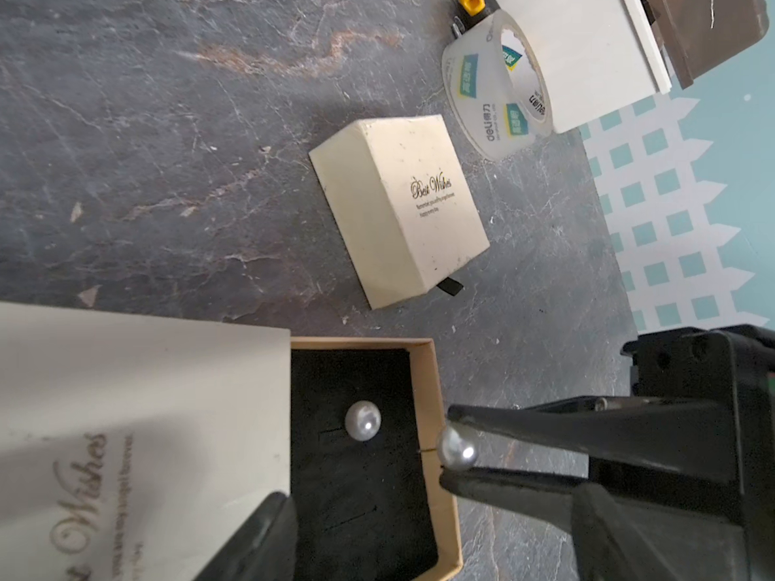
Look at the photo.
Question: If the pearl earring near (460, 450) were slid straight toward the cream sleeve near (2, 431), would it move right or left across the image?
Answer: Left

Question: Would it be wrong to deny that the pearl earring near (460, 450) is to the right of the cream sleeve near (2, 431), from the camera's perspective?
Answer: Yes

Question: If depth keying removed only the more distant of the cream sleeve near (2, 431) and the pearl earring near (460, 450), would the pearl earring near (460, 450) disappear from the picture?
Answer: Yes

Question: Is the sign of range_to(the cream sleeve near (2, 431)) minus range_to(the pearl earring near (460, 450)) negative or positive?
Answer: Negative

